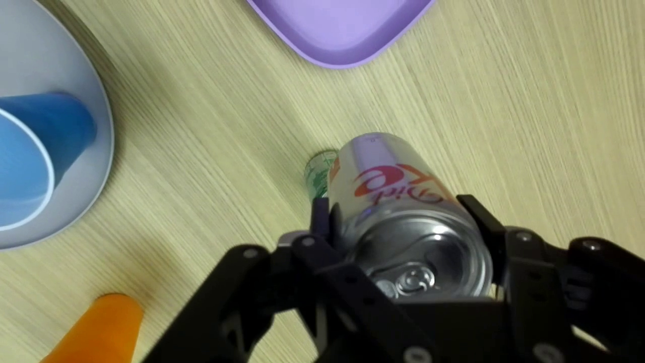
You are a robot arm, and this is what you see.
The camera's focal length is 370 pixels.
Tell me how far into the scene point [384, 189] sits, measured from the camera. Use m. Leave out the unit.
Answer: 0.141
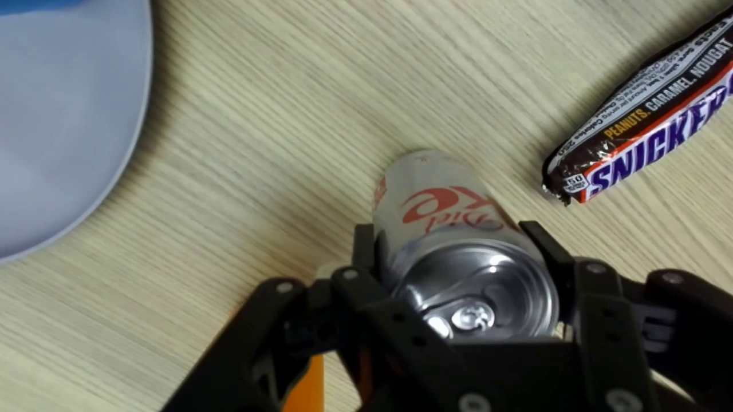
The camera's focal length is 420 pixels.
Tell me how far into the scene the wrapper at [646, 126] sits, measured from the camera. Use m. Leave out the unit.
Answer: 0.185
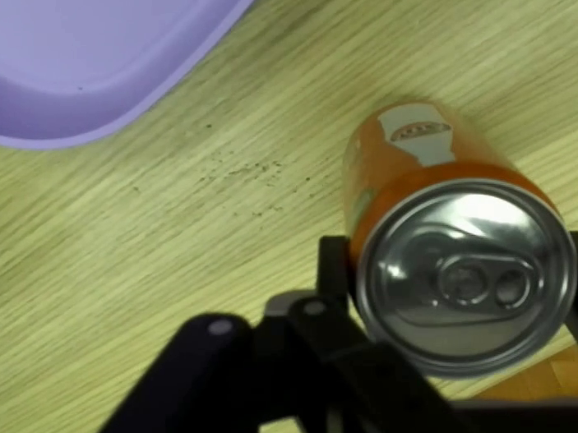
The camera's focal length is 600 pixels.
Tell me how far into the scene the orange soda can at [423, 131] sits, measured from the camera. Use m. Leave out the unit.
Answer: 0.179
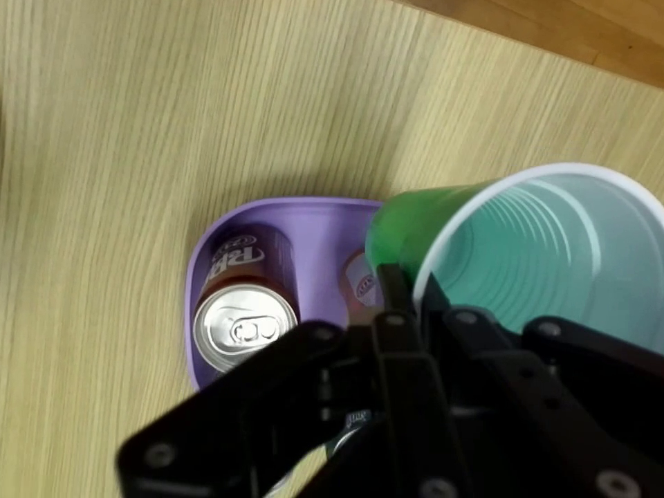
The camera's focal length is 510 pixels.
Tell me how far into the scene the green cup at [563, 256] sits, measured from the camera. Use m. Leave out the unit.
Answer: 0.203
